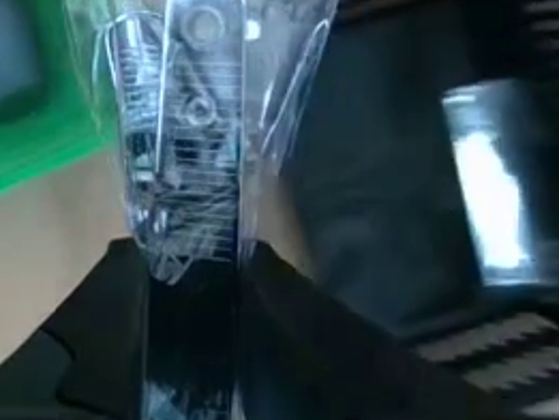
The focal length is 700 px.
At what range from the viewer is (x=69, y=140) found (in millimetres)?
211

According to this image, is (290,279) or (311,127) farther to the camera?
(311,127)

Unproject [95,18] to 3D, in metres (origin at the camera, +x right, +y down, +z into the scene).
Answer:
(-0.026, -0.027, 0.095)

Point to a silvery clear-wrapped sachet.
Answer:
[185, 116]

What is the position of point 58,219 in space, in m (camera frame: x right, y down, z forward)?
(-0.086, 0.004, 0.262)

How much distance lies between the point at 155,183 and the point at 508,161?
8.46 inches

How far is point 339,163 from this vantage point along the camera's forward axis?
287 millimetres

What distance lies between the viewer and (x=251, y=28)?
98 mm

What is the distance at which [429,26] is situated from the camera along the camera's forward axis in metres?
0.291

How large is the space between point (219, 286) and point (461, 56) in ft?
0.726

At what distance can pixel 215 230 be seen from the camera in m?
0.100

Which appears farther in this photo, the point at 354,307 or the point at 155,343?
the point at 354,307

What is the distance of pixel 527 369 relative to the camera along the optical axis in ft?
0.891

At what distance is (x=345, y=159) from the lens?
0.942 feet

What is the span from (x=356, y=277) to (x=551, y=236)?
0.235 ft

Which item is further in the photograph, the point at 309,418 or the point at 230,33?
the point at 230,33

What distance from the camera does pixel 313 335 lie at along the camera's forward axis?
0.255 feet

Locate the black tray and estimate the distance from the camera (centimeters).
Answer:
[446, 202], 29.8 centimeters

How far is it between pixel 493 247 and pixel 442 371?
9.25 inches
